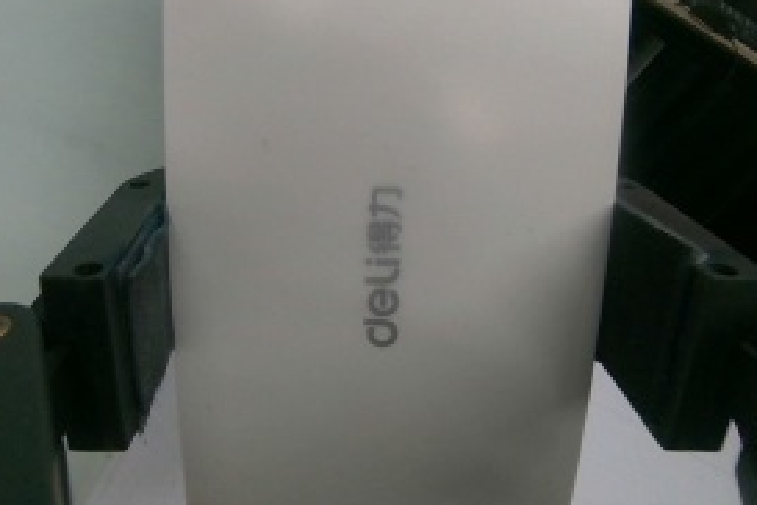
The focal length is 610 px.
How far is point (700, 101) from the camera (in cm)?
166.2
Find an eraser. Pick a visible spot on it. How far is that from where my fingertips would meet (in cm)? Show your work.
Where the fingertips would meet: pixel (373, 226), depth ≈ 11.2 cm
Eraser: pixel (392, 137), depth ≈ 8.4 cm
Forward = object depth − fingertip depth = 8.4 − 11.2 = -2.8 cm
Right of the fingertips ≈ 0.0 cm
Down from the fingertips ≈ -1.4 cm
Straight-line distance = √(forward² + right² + down²) = √((-2.8)² + 0.0² + (-1.4)²) = 3.1 cm
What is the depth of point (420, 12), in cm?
8.3
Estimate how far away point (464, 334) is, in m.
0.087
